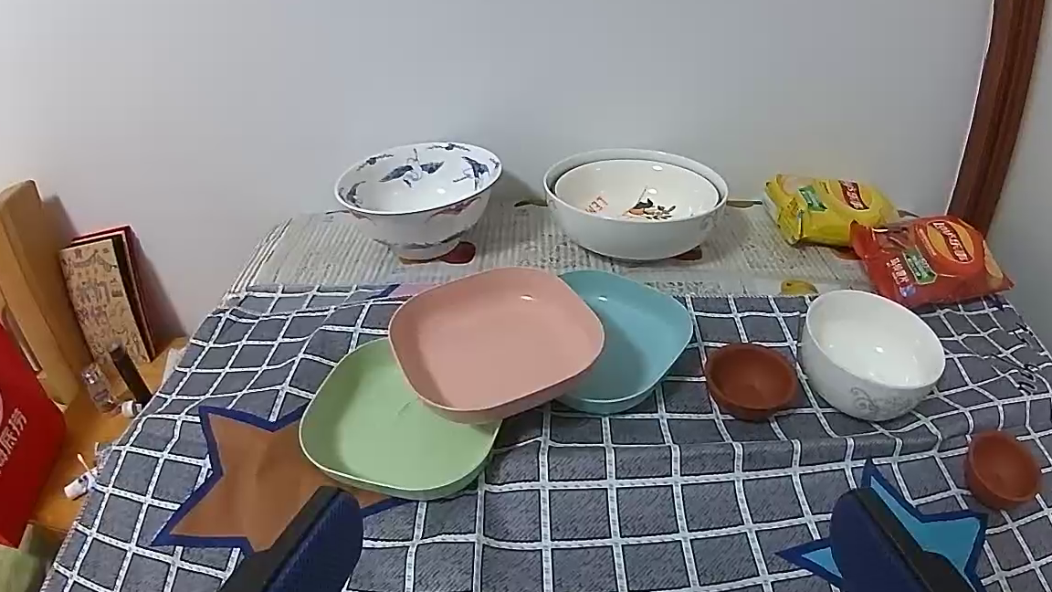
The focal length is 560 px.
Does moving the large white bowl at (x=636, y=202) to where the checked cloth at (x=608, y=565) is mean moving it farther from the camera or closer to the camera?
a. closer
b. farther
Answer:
a. closer
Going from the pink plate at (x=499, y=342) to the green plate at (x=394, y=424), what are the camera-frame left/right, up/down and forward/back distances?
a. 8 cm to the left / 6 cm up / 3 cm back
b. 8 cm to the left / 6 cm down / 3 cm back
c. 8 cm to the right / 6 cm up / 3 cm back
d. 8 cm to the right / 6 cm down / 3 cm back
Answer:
b. 8 cm to the left / 6 cm down / 3 cm back
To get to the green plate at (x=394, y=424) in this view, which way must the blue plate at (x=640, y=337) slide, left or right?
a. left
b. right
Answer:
a. left
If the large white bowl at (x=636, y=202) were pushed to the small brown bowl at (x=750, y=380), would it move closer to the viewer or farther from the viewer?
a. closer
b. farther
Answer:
a. closer
